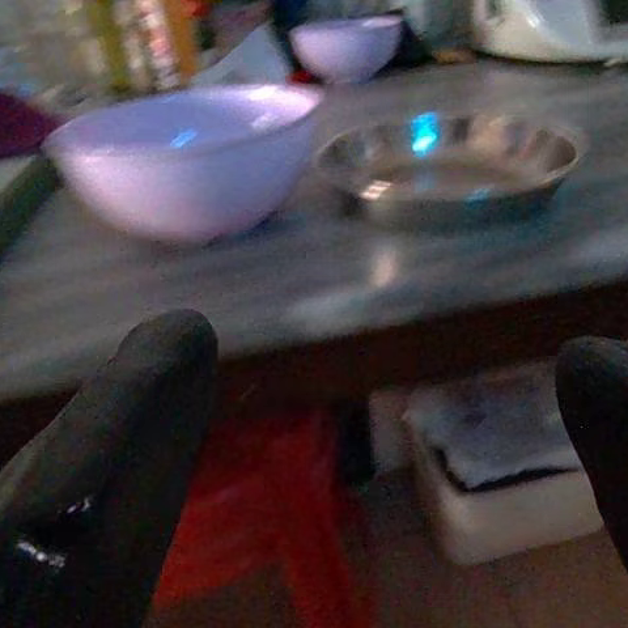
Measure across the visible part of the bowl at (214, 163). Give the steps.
Physical size ≈ 12.8 cm
Edges: (72, 188), (312, 146)
Apparent size = √((312 - 72)² + (188 - 146)²) = 244 px
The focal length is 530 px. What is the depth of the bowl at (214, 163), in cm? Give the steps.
Distance from the camera = focal length × physical size / apparent size = 530 × 12.8 / 244 = 27.8 cm
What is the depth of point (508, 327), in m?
0.265
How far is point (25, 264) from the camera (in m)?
0.292
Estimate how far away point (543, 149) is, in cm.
34.5
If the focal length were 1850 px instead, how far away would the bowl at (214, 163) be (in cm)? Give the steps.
Distance from the camera = focal length × physical size / apparent size = 1850 × 12.8 / 244 = 97.0 cm
